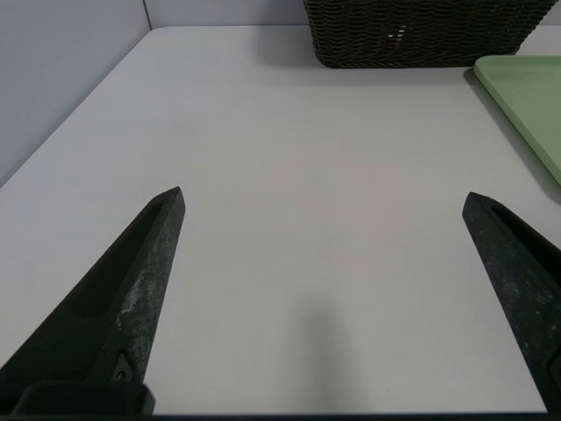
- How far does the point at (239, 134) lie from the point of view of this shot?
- around 13.6 inches
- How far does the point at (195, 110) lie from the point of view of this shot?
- around 15.1 inches
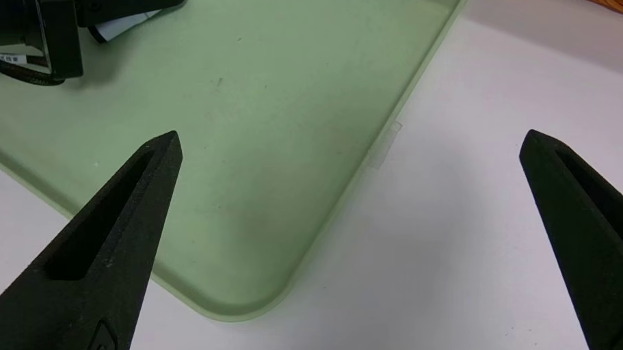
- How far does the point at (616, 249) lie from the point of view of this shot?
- around 3.1 inches
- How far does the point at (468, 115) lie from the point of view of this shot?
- around 9.8 inches
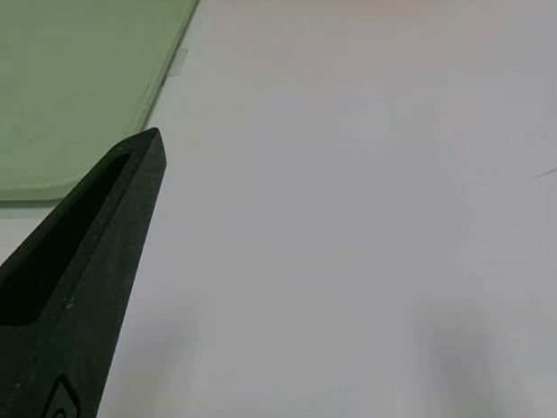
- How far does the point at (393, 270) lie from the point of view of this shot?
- around 8.9 inches
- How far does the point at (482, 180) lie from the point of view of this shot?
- around 10.1 inches
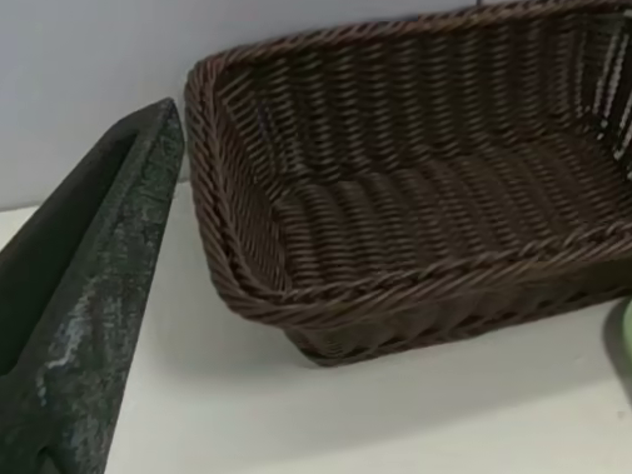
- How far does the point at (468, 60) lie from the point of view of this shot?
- around 19.3 inches
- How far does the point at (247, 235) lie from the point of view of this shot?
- around 16.6 inches
